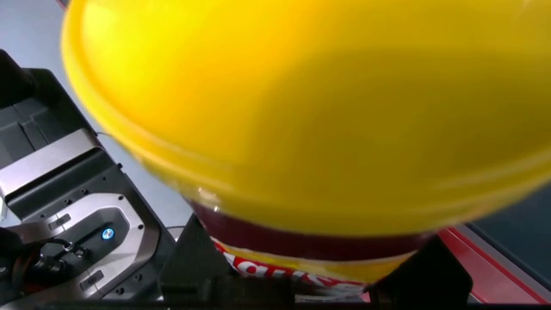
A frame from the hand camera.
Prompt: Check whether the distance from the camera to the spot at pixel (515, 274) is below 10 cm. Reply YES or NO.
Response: NO.

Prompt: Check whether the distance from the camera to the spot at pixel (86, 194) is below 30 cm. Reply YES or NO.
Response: NO.

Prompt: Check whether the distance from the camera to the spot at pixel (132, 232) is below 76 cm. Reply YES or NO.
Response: YES.

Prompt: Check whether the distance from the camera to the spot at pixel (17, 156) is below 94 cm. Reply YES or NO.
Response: YES.

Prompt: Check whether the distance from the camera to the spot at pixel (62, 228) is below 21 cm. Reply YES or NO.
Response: NO.

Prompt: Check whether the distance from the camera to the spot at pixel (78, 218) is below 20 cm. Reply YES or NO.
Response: NO.

